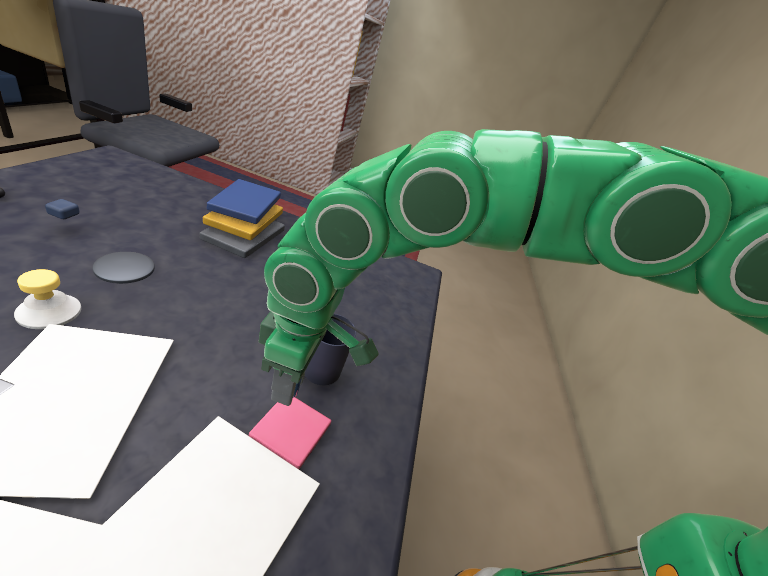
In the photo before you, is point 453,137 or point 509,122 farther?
point 509,122

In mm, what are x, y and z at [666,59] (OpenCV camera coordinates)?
(1869, -1512, 2330)

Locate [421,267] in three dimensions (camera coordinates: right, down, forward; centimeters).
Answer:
(12.6, -6.9, 118.6)

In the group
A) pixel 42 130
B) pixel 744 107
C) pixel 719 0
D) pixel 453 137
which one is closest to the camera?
pixel 453 137

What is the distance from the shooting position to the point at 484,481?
1453 mm

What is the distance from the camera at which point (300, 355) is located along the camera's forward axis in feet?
1.30

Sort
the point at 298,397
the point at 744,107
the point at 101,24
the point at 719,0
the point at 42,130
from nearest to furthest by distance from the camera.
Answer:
the point at 298,397
the point at 744,107
the point at 101,24
the point at 719,0
the point at 42,130

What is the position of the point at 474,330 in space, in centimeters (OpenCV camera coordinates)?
(58.2, 27.3, 226.5)

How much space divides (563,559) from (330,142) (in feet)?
9.68

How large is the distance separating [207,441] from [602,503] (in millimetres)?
1688

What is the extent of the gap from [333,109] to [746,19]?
7.951 ft

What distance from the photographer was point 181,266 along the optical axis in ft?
2.78

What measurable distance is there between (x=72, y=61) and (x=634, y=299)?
2944 mm

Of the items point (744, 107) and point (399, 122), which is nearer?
point (744, 107)

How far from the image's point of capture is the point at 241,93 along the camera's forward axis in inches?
112.59

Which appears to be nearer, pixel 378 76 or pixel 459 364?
pixel 459 364

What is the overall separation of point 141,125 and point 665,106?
3087 millimetres

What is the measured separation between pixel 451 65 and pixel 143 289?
3.28 m

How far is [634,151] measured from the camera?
26.0 centimetres

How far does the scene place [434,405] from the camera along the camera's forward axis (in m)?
1.69

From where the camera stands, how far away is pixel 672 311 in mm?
1520

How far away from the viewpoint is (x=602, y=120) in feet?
9.72

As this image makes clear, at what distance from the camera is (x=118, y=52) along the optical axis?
1.83 meters
